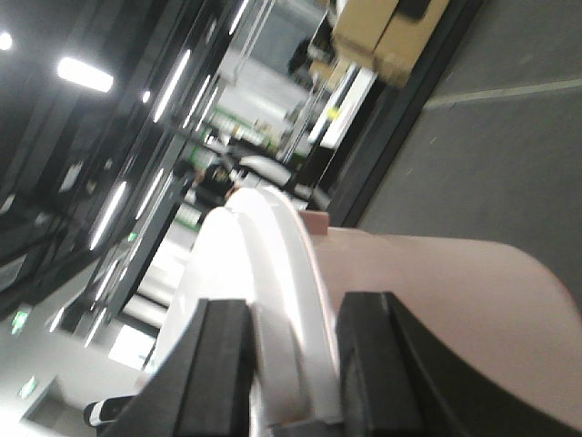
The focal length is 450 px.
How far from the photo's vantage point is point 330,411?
0.321 feet

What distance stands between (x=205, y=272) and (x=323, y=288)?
0.199 feet

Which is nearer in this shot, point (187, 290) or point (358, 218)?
point (187, 290)

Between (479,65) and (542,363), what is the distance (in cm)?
91.7

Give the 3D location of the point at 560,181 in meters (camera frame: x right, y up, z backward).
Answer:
(0.323, 0.026, -0.542)

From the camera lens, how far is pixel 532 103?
2.269ft

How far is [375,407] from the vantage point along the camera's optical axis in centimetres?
7.4

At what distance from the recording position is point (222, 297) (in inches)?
5.42

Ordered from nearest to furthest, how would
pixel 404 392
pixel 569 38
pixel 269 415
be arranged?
1. pixel 404 392
2. pixel 269 415
3. pixel 569 38

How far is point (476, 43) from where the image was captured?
102.6 centimetres

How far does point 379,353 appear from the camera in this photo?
0.285ft

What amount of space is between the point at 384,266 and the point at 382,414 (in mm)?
90

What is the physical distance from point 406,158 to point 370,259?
93.6 centimetres

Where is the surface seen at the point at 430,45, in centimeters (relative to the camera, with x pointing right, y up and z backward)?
(35.6, 39.7, -114.6)

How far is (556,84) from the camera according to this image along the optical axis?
66.5 centimetres

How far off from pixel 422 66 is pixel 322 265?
3.644 ft

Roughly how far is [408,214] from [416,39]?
50.7 centimetres

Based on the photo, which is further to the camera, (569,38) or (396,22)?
(396,22)

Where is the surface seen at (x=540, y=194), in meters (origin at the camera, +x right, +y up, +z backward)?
(0.313, 0.011, -0.566)

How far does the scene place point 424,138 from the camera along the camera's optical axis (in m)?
1.027

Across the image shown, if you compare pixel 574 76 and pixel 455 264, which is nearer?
pixel 455 264

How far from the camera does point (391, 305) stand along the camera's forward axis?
10.2cm

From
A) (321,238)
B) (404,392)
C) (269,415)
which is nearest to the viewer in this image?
(404,392)
